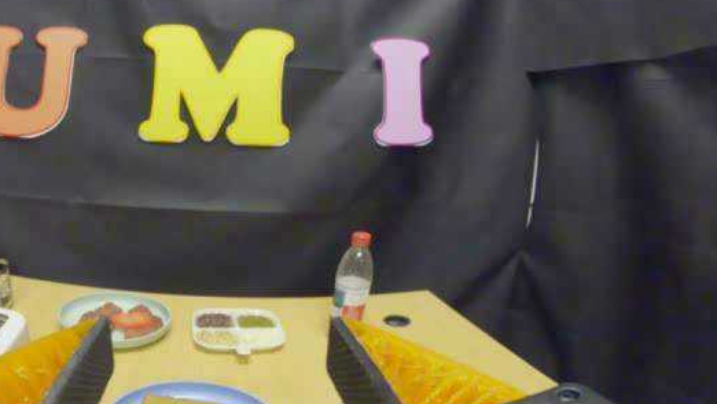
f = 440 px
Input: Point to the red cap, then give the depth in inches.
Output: (361,241), 29.3 inches
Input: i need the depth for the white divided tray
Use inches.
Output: 28.6 inches
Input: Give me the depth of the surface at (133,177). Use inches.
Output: 35.5 inches
